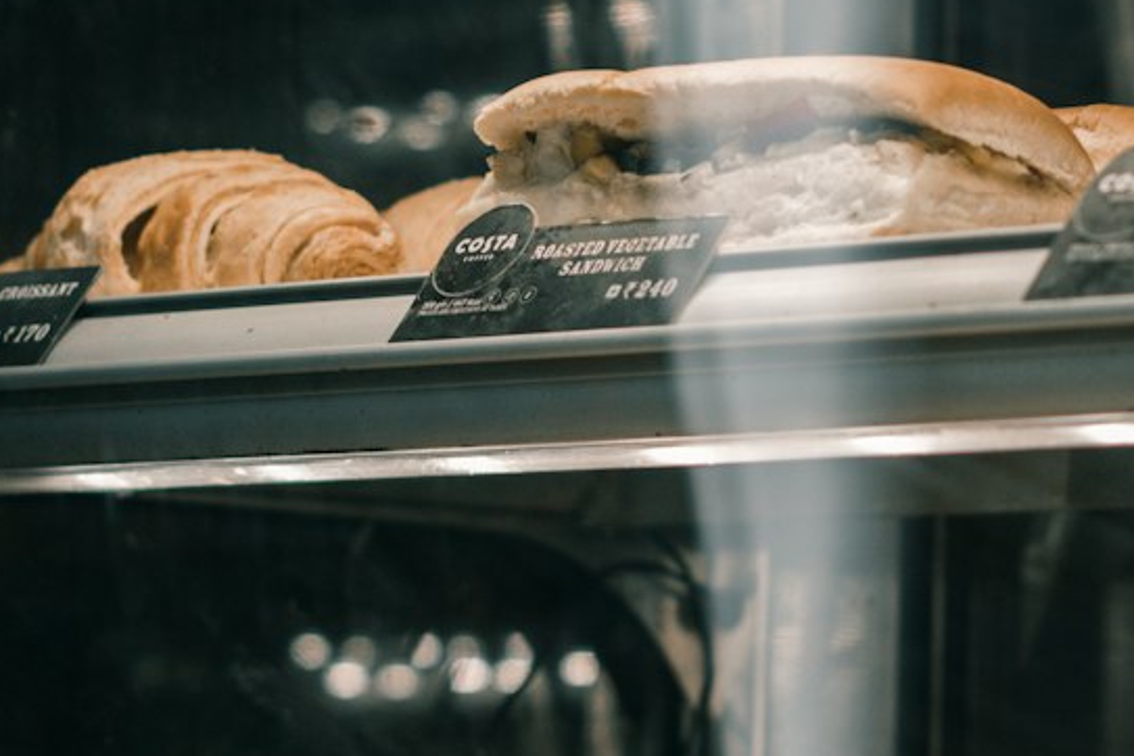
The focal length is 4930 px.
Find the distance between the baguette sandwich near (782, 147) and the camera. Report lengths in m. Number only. 1.34
